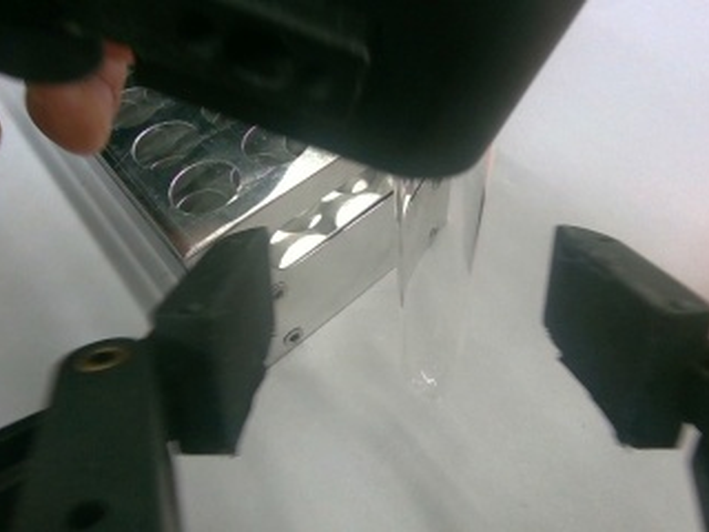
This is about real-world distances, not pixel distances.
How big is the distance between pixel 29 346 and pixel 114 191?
78 millimetres

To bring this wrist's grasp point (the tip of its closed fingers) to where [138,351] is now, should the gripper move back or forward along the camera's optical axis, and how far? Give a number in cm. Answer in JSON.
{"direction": "back", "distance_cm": 3.9}

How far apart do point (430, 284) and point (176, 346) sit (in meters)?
0.130

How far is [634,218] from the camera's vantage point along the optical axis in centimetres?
19.7

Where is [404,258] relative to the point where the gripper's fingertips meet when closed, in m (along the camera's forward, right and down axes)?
(0.080, 0.006, -0.012)

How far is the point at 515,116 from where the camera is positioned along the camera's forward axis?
237 mm

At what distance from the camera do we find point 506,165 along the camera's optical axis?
220 millimetres

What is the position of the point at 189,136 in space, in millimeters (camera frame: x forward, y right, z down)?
(141, -47, -37)

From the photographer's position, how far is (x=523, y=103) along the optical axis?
24.2 centimetres

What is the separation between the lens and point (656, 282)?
0.251 ft

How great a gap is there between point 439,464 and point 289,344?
6.6 centimetres

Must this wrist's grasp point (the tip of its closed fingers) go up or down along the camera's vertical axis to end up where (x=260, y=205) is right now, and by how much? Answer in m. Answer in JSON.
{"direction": "up", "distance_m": 0.024}

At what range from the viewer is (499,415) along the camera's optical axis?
0.522 ft

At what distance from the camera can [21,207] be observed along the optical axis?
9.21 inches

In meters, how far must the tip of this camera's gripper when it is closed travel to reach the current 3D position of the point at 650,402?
0.052

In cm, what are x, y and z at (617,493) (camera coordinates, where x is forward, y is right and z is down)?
(14.2, 8.0, 7.0)

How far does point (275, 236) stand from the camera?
0.137 meters

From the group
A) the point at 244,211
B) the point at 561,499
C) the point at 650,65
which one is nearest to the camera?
the point at 244,211

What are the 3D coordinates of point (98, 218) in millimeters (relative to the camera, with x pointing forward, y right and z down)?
(226, -118, -22)

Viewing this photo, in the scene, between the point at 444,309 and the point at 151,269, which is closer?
the point at 444,309

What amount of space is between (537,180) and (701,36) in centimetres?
15.0

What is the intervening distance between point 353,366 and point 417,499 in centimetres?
4.9

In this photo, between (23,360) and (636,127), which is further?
(636,127)

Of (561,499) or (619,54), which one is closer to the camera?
(561,499)

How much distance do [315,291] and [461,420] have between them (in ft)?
0.215

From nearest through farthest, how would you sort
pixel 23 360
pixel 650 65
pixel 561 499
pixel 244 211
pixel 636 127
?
1. pixel 244 211
2. pixel 561 499
3. pixel 23 360
4. pixel 636 127
5. pixel 650 65

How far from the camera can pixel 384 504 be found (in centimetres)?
14.8
